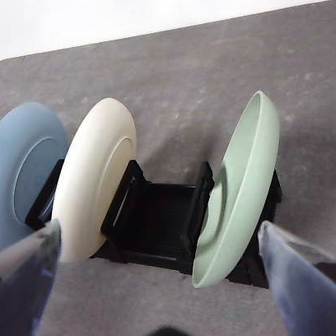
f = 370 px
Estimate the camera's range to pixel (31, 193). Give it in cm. 47.9 cm.
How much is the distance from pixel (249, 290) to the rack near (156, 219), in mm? 153 mm.
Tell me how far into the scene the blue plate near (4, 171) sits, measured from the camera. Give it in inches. 16.5 in.
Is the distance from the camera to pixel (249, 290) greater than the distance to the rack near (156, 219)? No.
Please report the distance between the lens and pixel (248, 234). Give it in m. 0.291 m.
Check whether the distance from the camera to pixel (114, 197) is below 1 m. Yes.
